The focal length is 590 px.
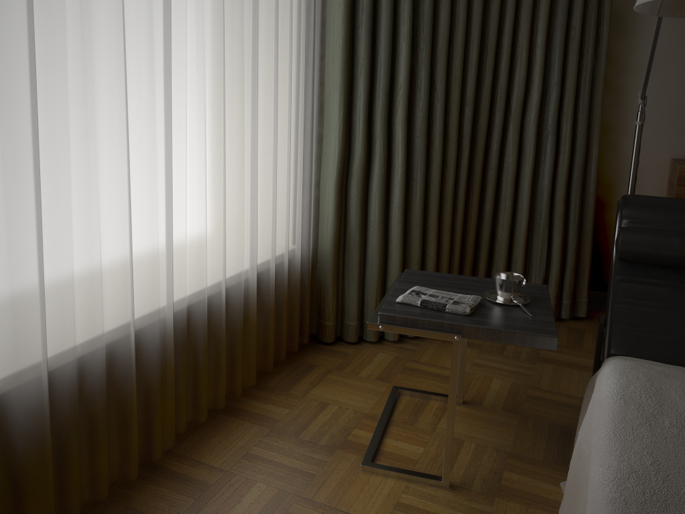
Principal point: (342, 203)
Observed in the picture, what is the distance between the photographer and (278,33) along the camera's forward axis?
2.27 meters

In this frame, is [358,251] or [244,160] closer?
[244,160]

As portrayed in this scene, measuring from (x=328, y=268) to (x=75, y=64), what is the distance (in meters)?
1.54

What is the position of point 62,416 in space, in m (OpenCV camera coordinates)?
(-0.71, 0.54, 1.50)

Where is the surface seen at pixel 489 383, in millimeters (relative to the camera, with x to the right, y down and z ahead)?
(613, 751, 2466)

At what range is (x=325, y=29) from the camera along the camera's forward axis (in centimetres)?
258

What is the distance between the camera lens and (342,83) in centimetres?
254

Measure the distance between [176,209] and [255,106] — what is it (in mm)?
505

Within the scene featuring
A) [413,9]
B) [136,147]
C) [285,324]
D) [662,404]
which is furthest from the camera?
[413,9]

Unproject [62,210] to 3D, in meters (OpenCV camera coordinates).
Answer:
(-0.67, 0.02, 1.42)

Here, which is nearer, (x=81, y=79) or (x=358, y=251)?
(x=81, y=79)

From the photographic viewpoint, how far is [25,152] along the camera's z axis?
129 centimetres

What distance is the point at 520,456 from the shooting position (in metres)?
1.97

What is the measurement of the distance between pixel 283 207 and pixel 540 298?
3.42 feet

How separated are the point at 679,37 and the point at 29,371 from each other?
326cm

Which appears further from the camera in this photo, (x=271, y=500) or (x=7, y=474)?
(x=271, y=500)

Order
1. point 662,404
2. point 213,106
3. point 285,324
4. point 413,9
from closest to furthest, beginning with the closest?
point 662,404
point 213,106
point 285,324
point 413,9

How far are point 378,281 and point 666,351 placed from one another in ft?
3.96

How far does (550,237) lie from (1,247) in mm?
2607

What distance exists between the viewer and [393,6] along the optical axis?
255cm

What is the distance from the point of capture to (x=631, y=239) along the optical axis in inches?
87.2

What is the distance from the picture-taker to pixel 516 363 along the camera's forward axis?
2.67 metres

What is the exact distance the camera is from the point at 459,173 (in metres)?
2.88
